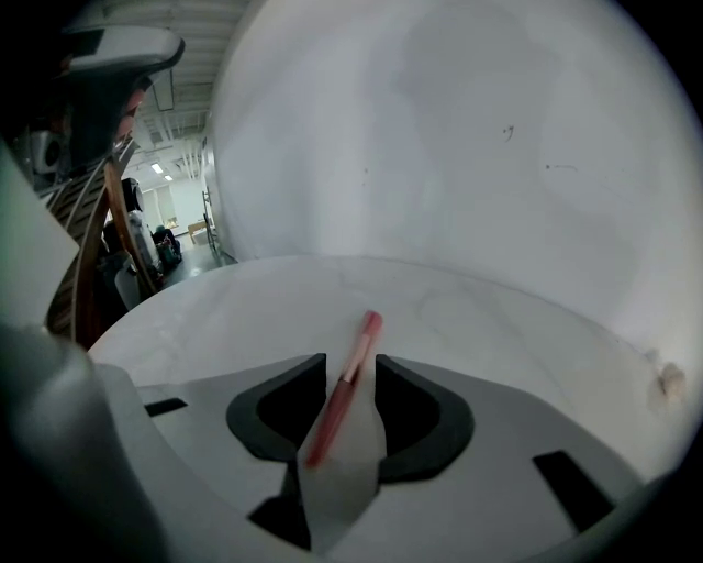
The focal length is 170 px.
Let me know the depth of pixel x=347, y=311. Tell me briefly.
Estimated at 182 mm.
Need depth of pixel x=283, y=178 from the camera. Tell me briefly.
Estimated at 516 mm.
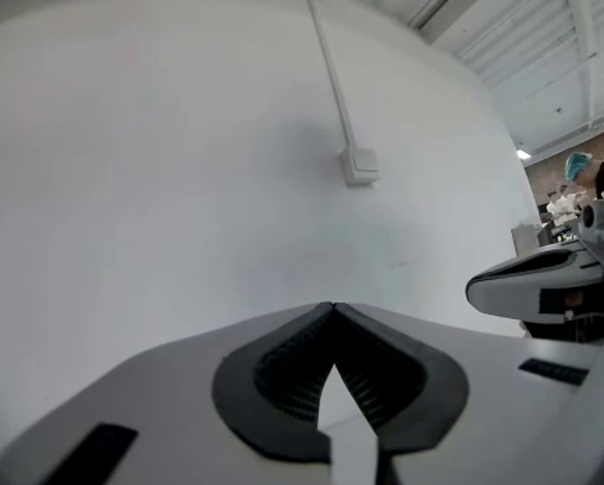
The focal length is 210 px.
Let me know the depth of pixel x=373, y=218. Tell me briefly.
Estimated at 498 mm.
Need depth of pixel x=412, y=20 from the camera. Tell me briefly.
Estimated at 844 mm.
